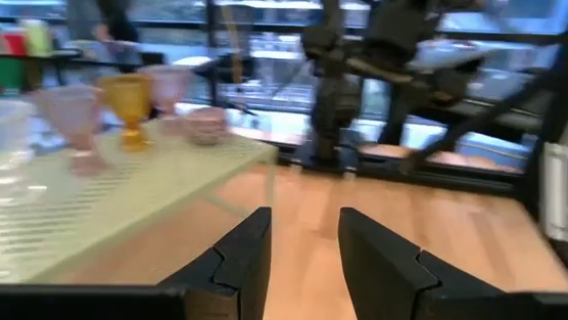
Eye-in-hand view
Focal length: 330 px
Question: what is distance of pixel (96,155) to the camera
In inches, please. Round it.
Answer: approx. 15 inches

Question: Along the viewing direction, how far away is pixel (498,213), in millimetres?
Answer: approx. 576 millimetres

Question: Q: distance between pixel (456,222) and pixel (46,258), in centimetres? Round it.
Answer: approx. 55 centimetres

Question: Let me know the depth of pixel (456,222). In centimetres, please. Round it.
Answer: approx. 55 centimetres

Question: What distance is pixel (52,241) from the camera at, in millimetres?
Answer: approx. 270 millimetres

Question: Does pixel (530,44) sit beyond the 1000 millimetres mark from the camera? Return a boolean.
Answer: true

